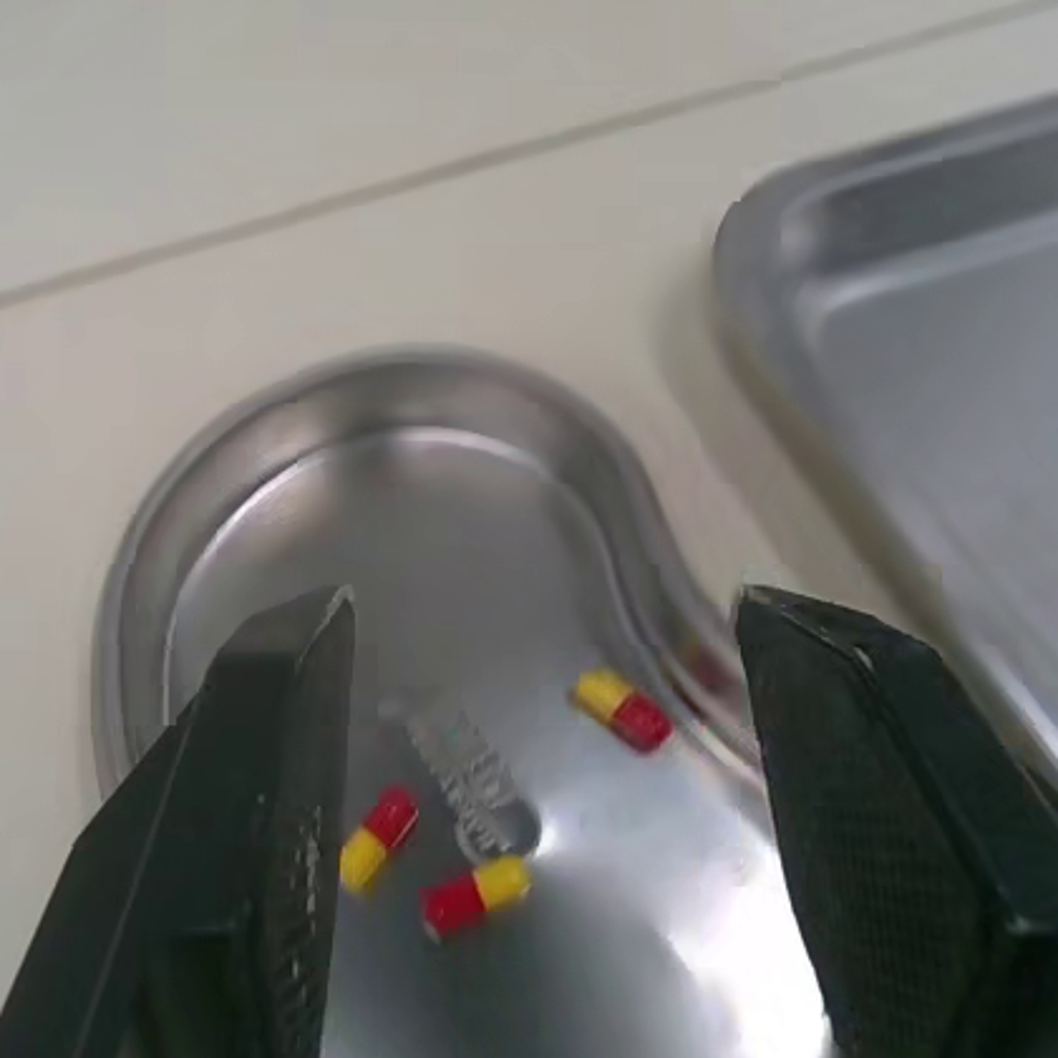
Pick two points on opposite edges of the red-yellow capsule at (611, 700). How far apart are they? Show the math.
Real span ≈ 1.9 cm
Edge pixels: (583, 678), (664, 742)
Span in the image = √((664 − 583)² + (742 − 678)²) = 103 px
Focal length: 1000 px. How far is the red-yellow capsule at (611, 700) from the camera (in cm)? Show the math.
Depth = focal length × real span ÷ span in the image = 1000 × 1.9 ÷ 103 = 18.4 cm
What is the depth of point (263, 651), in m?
0.081
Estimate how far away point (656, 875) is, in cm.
17.5
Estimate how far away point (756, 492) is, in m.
0.224
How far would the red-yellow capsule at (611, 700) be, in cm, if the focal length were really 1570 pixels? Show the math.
Depth = focal length × real span ÷ span in the image = 1570 × 1.9 ÷ 103 = 29.0 cm
